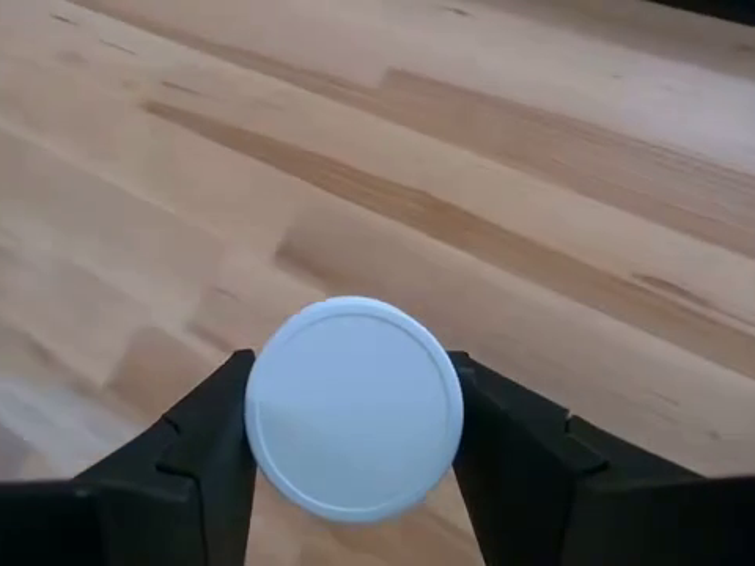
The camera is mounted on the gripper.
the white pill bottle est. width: 1.4 inches.
